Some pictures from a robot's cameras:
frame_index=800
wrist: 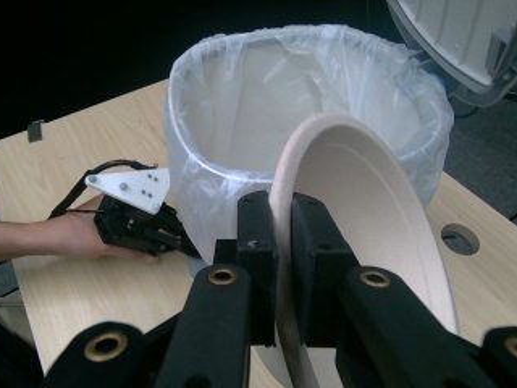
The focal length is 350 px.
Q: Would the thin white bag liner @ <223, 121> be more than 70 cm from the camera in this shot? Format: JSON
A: {"value": false}
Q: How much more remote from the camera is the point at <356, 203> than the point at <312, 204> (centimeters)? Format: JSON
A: {"value_cm": 9.5}
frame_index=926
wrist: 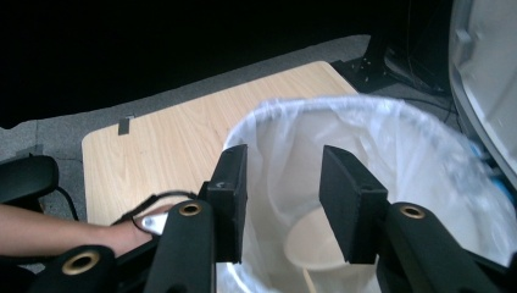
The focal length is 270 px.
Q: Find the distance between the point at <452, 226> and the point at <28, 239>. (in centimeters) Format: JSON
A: {"value_cm": 46.5}
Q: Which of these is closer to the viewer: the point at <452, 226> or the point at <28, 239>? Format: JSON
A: {"value": "point at <452, 226>"}
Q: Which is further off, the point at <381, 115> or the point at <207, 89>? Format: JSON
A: {"value": "point at <207, 89>"}
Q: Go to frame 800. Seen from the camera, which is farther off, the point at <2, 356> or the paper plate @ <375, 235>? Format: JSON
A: {"value": "point at <2, 356>"}
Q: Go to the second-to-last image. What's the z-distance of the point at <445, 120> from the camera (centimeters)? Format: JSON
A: {"value_cm": 26.1}
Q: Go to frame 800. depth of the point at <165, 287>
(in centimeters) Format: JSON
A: {"value_cm": 42.7}
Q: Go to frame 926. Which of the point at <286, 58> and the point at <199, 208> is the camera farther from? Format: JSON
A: {"value": "point at <286, 58>"}
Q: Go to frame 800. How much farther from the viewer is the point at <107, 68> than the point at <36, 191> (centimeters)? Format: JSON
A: {"value_cm": 78.7}
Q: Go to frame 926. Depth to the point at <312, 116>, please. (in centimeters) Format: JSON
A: {"value_cm": 26.4}
